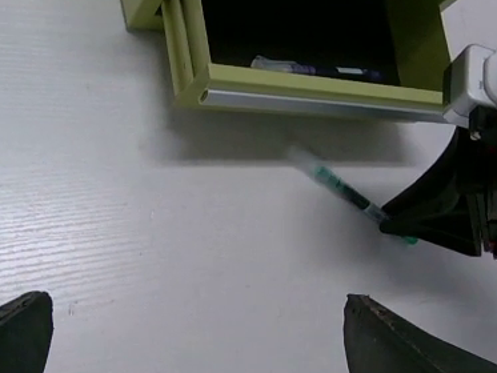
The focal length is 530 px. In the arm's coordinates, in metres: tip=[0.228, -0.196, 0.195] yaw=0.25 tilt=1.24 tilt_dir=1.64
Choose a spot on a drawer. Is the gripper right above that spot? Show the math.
Drawer: pixel (291, 41)
Where the gripper would land: (58, 359)
Gap right in the image ≈ 0.156 m
Gap up in the image ≈ 0.259 m
Image right, in the arm's axes = (cos(yaw), sin(yaw)) = (cos(0.25), sin(0.25)) = (0.969, 0.247)
Image up, in the arm's axes = (-sin(yaw), cos(yaw)) = (-0.247, 0.969)
Move = gap right × image right + gap up × image up = 0.156 × (0.969, 0.247) + 0.259 × (-0.247, 0.969) = (0.087, 0.290) m
New position = tip + move = (0.228, -0.196) + (0.087, 0.290) = (0.315, 0.094) m
Length of the move = √(0.087² + 0.290²) = 0.303 m
Lined up (within 0.02 m)? 0.303 ≥ 0.02, so no
